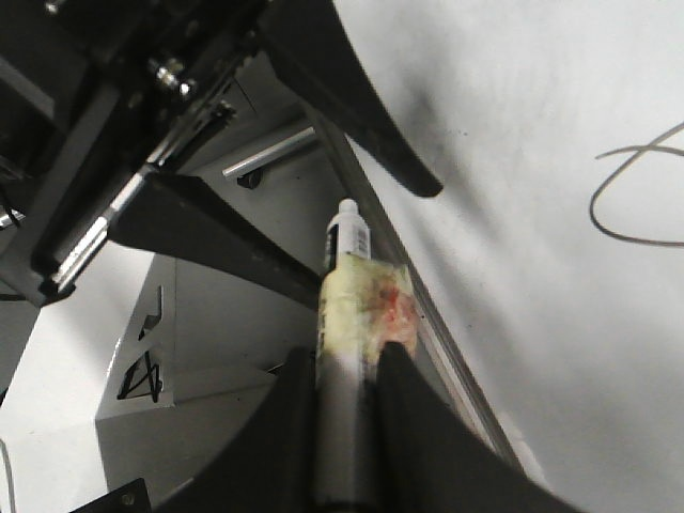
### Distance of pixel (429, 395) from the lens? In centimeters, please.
roughly 9.1 cm

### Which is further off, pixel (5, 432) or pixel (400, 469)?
pixel (5, 432)

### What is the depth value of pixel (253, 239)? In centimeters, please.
roughly 17.1 cm

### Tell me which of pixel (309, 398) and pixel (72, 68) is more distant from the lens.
pixel (72, 68)

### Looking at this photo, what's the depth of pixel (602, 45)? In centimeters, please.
roughly 19.7 cm

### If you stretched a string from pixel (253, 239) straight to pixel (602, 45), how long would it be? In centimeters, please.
roughly 14.8 cm

